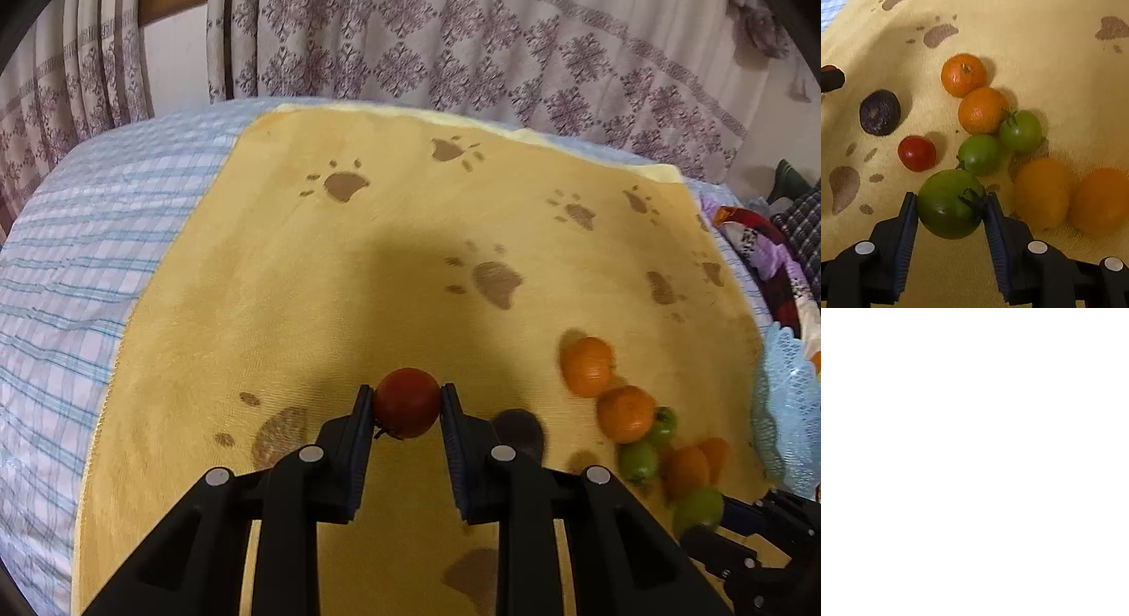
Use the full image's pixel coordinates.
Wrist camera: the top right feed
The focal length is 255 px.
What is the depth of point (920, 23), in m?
0.30
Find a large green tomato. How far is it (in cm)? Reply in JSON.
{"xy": [951, 203], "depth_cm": 10.6}
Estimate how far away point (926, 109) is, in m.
0.22
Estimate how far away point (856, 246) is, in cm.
7.8
